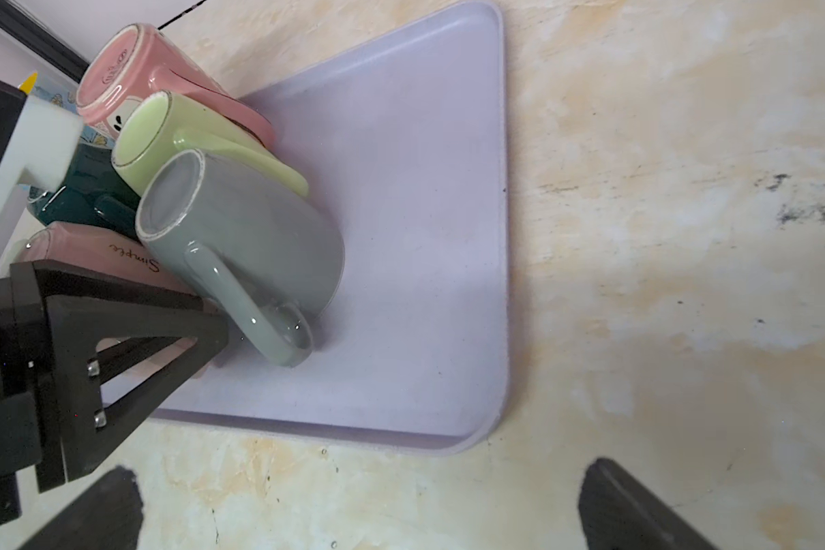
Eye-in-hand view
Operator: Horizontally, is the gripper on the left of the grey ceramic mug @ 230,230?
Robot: no
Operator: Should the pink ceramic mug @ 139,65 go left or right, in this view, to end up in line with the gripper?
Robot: right
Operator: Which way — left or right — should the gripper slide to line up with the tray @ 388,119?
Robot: right
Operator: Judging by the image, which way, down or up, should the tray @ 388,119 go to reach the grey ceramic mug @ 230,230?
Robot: down
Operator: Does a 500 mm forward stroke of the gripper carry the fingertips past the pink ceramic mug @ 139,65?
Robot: yes
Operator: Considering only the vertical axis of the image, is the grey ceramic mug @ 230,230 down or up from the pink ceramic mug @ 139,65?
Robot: down
